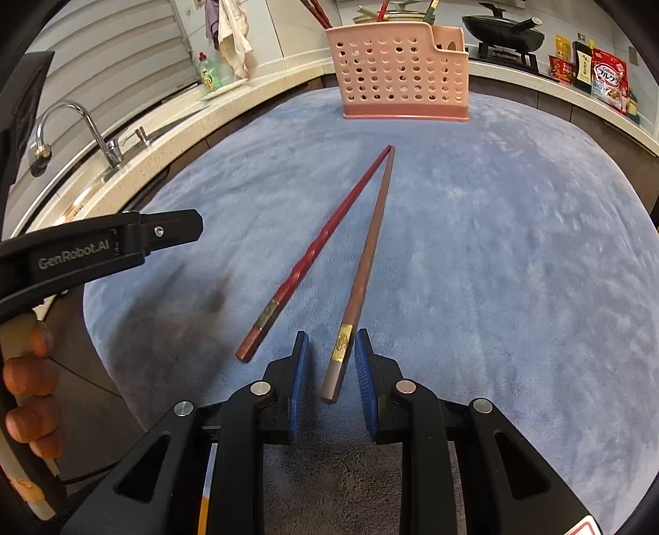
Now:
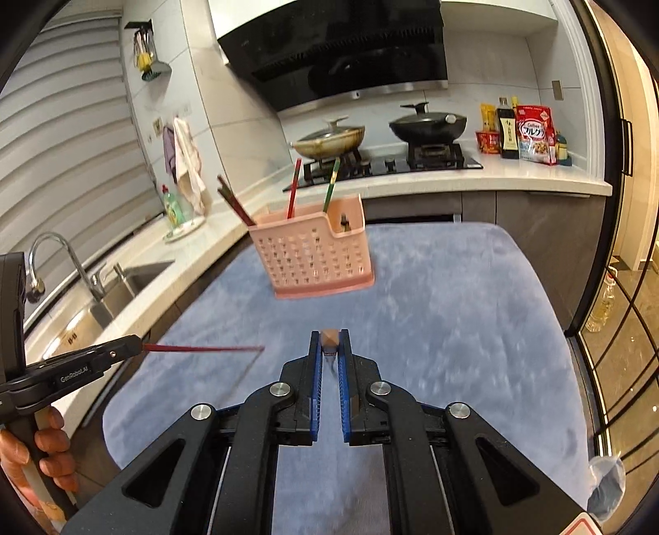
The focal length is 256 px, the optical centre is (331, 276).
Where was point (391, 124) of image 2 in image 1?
[466, 19]
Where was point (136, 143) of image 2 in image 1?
[172, 18]
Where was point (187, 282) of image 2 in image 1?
[223, 118]
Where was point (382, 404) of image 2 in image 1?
on the gripper
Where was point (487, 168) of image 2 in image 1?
[562, 84]
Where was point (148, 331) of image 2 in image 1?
[167, 166]
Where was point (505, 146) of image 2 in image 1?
[579, 77]
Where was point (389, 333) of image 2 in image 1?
[503, 158]
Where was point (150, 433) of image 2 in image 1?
[139, 275]
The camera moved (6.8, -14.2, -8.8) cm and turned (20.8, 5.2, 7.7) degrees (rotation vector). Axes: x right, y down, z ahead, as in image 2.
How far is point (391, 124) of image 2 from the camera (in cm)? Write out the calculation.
Match in image 1: (466, 19)
Lens distortion: too large to triangulate
Depth: about 85.7 cm
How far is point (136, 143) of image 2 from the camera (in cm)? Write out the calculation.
Match in image 1: (172, 18)
Lens distortion: too large to triangulate
Depth: about 84.6 cm
